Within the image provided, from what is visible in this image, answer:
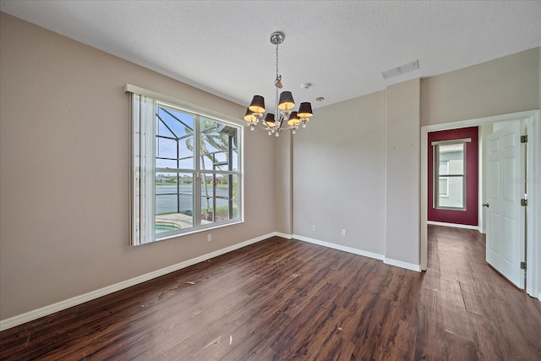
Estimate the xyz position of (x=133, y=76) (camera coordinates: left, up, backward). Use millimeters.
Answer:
(1847, 1407, -2652)

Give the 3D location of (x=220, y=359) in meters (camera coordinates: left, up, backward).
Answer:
(0.39, -1.40, -1.53)

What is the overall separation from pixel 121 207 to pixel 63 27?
2.02m

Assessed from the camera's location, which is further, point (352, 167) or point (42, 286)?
point (352, 167)

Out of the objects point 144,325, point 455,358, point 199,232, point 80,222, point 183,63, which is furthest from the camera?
point 199,232

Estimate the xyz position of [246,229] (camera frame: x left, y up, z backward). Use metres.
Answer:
(0.51, -1.04, -4.17)

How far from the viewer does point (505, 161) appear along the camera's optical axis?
9.21 feet

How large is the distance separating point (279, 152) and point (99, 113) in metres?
3.33

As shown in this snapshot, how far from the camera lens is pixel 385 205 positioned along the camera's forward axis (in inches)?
132

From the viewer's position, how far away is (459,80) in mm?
2789

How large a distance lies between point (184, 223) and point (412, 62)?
13.5ft

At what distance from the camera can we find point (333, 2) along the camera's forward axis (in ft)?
5.75

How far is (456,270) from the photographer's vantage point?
2975mm

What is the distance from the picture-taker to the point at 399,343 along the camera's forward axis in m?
1.67

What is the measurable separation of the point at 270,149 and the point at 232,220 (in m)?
1.91

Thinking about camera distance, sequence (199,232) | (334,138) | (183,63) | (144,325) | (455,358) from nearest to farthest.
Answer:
1. (455,358)
2. (144,325)
3. (183,63)
4. (199,232)
5. (334,138)

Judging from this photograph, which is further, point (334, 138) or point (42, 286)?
point (334, 138)

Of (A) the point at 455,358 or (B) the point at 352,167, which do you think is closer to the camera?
(A) the point at 455,358

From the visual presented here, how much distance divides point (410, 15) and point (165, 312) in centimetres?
386

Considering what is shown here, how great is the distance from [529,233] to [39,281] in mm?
5518

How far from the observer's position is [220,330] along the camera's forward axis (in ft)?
5.98

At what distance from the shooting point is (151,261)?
278 centimetres

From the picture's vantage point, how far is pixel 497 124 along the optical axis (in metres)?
3.42
